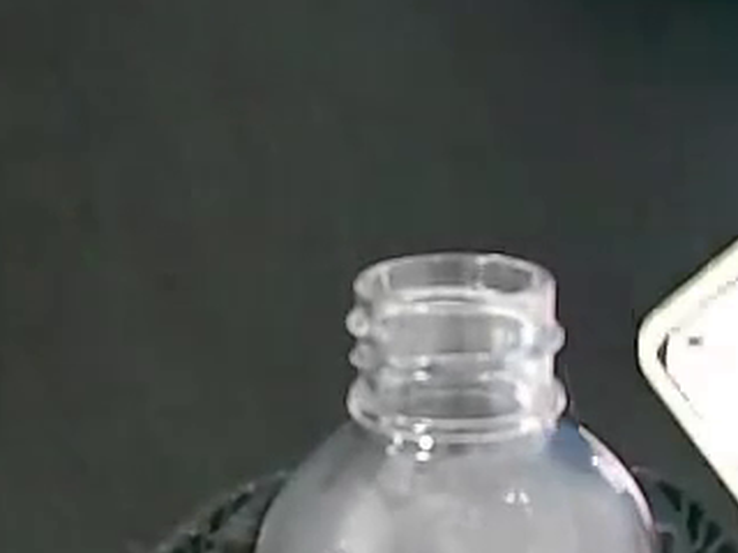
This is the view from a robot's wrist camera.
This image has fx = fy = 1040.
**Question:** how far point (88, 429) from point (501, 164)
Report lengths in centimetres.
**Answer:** Somewhere around 12.3 cm.

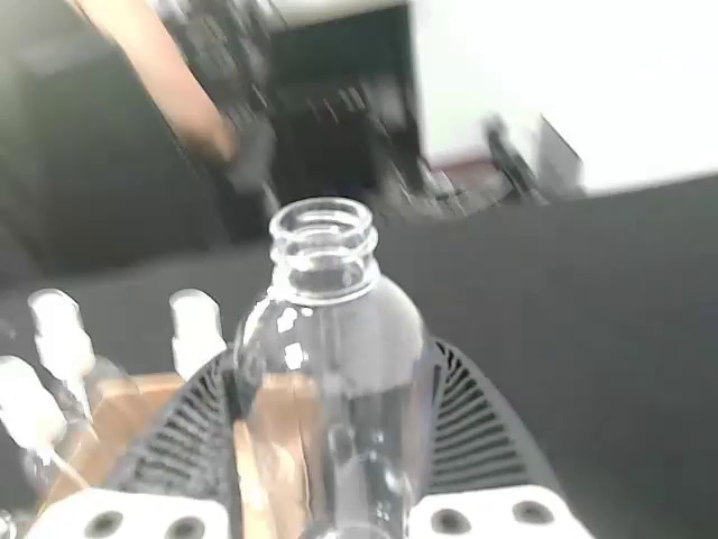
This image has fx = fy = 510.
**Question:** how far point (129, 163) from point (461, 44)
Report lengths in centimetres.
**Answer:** Somewhere around 132.4 cm.

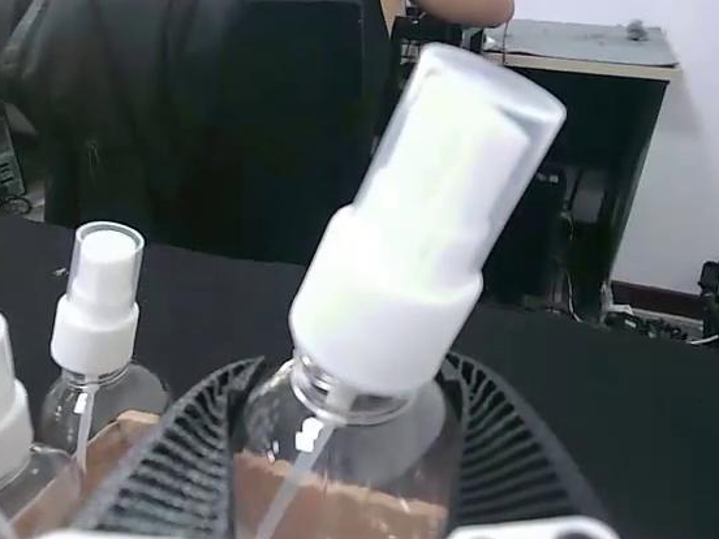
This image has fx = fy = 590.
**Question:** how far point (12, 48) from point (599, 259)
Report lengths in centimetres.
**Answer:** Somewhere around 160.1 cm.

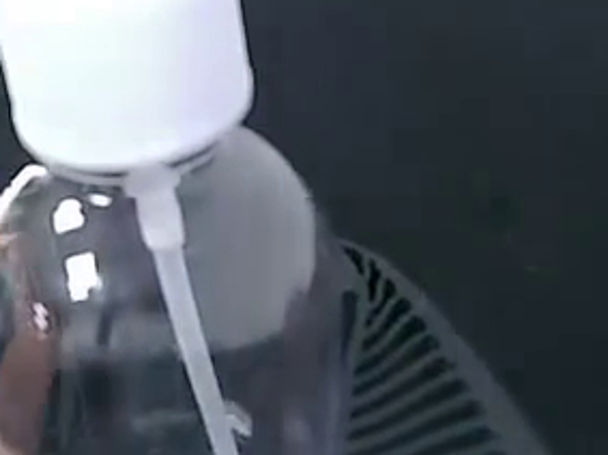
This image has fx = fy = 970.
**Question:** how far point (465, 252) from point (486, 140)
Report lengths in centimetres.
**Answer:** Somewhere around 4.1 cm.

